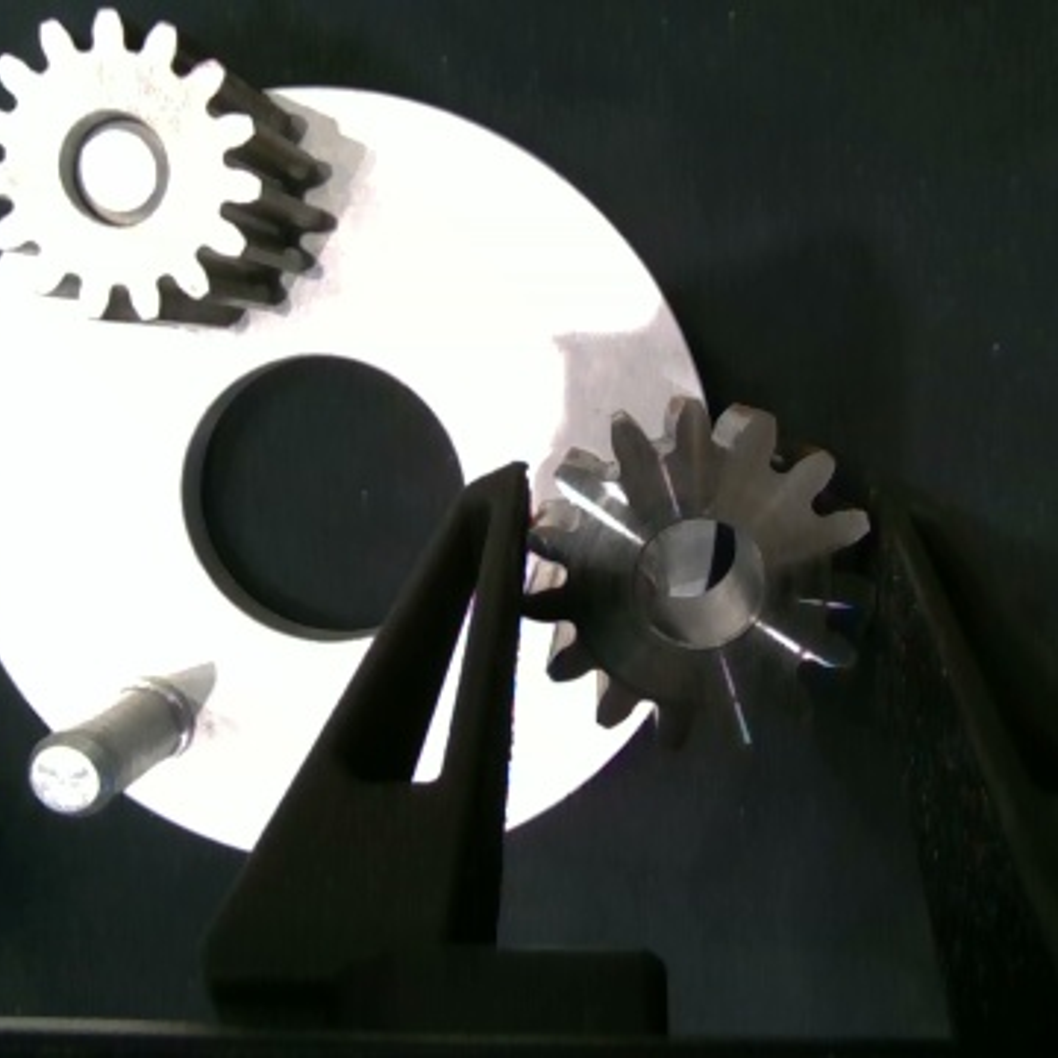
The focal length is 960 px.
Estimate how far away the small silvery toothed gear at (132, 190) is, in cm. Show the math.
Real size ≈ 4.0 cm
Edge pixels: (58, 293), (220, 69)
Apparent size = √((220 - 58)² + (293 - 69)²) = 276 px
Depth = focal length · real size / apparent size = 960 · 4.0 / 276 = 13.9 cm
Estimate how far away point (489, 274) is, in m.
0.158
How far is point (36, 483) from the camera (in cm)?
16.5
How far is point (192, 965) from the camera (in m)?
0.189
